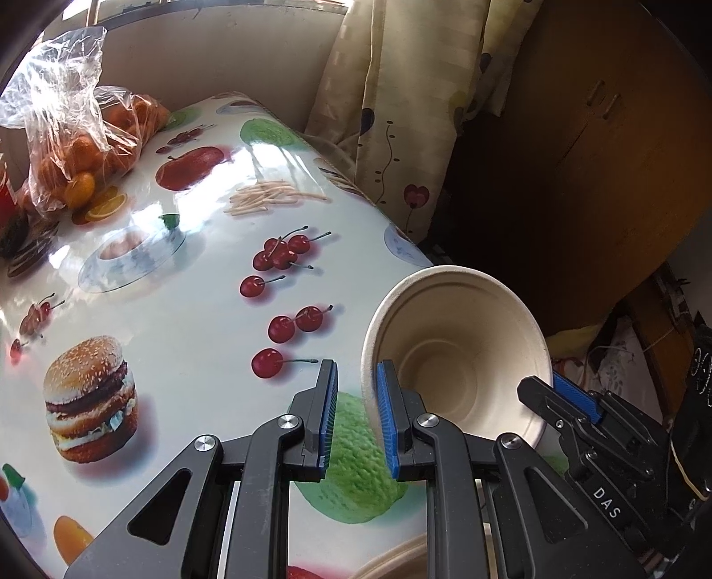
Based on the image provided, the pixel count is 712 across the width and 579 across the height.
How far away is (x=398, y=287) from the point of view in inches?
5.81

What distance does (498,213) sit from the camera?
723 mm

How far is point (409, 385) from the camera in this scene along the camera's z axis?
0.17m

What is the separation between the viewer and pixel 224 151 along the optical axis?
0.26 meters

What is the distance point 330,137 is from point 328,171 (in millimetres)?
338

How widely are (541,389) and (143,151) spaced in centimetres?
47.1

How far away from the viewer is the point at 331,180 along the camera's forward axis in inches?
10.29

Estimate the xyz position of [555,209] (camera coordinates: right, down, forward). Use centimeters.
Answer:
(55.9, -24.8, 58.0)

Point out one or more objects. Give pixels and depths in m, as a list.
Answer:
- counter [178, 356]: 0.145 m

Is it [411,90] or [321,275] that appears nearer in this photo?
[321,275]

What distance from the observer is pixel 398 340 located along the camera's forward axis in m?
0.16

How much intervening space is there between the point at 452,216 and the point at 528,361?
1.890ft

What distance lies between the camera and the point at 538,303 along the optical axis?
722 millimetres

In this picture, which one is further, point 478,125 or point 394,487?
point 478,125

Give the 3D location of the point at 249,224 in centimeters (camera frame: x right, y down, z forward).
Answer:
(-8.8, -6.3, 21.4)

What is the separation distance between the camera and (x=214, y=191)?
22.4 centimetres

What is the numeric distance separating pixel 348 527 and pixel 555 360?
2.668ft

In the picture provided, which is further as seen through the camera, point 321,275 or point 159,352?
point 321,275
